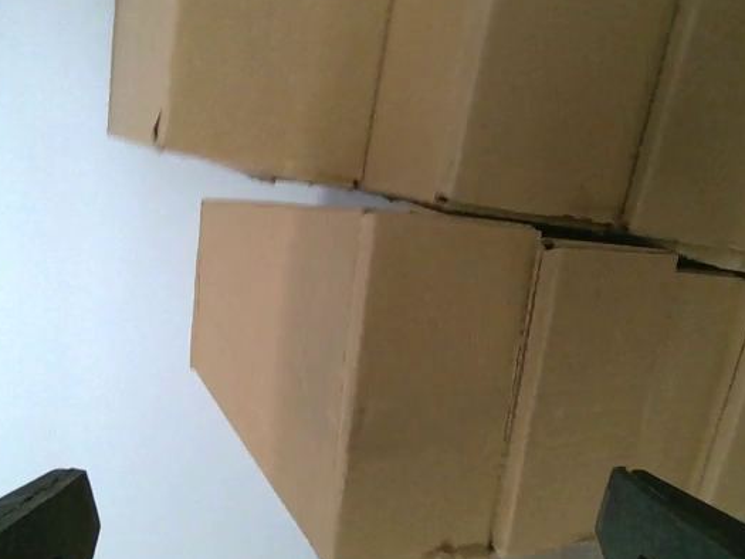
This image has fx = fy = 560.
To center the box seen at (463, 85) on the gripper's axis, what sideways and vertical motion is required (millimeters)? The alignment correction needed for the box seen at (463, 85) in the gripper's frame is 26 mm to the right and 63 mm up.
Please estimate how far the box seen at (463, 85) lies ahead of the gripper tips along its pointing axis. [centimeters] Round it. 7 cm forward.
